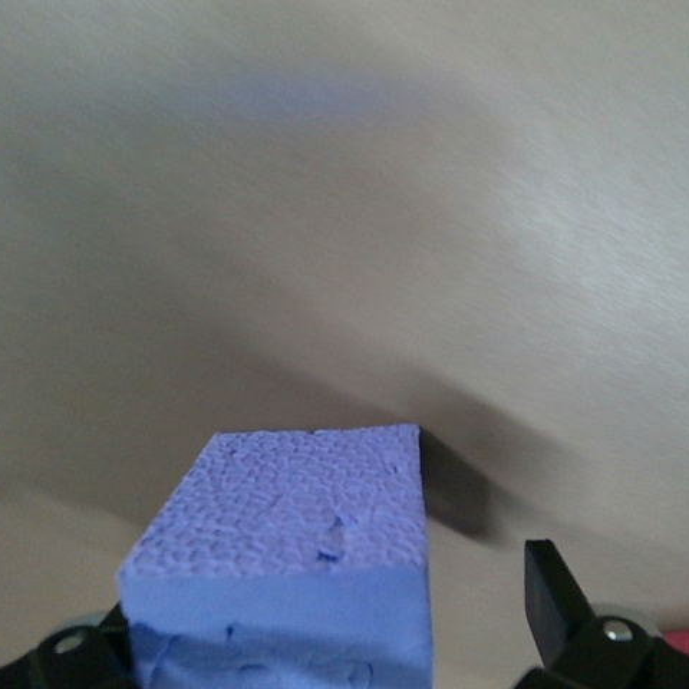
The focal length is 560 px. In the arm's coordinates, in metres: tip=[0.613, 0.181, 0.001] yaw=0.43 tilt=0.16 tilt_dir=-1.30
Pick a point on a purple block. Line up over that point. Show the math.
Purple block: pixel (276, 573)
Going straight down, the gripper lands at: (364, 535)
Error right in the picture ≈ -0.011 m
Error up in the picture ≈ 0.035 m (measured parallel to the ground, though from here the point appears below the landing spot)
Picture right, in the arm's axes = (cos(yaw), sin(yaw)) = (cos(0.43), sin(0.43)) = (0.909, 0.417)
Picture up, in the arm's axes = (-sin(yaw), cos(yaw)) = (-0.417, 0.909)
Move = error right × picture right + error up × picture up = -0.011 × (0.909, 0.417) + 0.035 × (-0.417, 0.909) = (-0.025, 0.027) m
New position = tip + move = (0.613, 0.181) + (-0.025, 0.027) = (0.588, 0.208) m
Length of the move = √((-0.025)² + 0.027²) = 0.037 m
Lined up before moving (within 0.02 m)? 0.037 ≥ 0.02, so no
